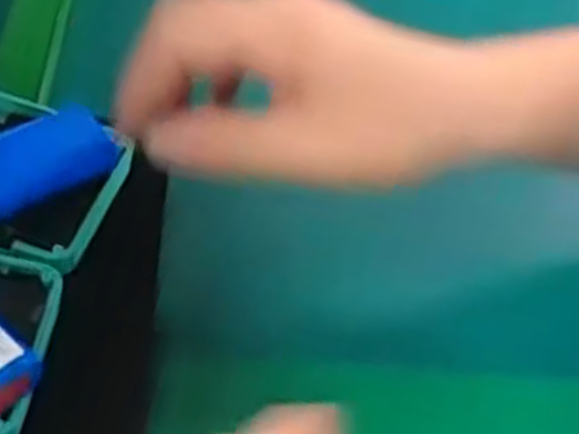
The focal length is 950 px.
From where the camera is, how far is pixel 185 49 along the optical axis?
312mm

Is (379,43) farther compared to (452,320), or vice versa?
(452,320)

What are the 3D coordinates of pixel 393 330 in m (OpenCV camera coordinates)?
(0.041, 0.046, 0.405)

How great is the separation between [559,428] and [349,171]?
0.131 metres

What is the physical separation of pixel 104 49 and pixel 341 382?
0.791m

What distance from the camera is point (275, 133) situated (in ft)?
1.068

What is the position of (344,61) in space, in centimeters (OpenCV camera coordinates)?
(1.8, -5.2, 32.3)

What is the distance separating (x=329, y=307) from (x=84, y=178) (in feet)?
0.379

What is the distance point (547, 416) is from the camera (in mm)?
384

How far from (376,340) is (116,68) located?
787 millimetres

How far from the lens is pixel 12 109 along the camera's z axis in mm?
406

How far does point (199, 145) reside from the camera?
332 mm

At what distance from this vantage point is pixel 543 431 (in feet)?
1.245

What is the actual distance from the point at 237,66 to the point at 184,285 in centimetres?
11.7

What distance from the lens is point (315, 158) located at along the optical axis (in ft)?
1.087

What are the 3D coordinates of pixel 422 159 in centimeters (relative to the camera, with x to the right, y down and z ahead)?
(4.5, -2.1, 34.1)

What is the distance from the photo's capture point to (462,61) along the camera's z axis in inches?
13.47

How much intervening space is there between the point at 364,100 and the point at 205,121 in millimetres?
54

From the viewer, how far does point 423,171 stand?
0.344m

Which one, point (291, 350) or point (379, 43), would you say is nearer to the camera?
point (379, 43)

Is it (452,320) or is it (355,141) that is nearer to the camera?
(355,141)
